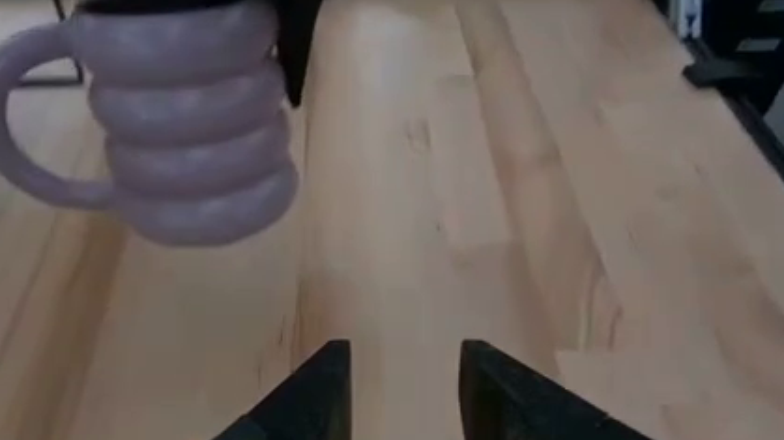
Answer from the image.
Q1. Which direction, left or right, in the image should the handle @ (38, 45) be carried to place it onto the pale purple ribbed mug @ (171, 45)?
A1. right

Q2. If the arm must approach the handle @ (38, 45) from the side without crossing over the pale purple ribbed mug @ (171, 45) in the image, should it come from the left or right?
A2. left

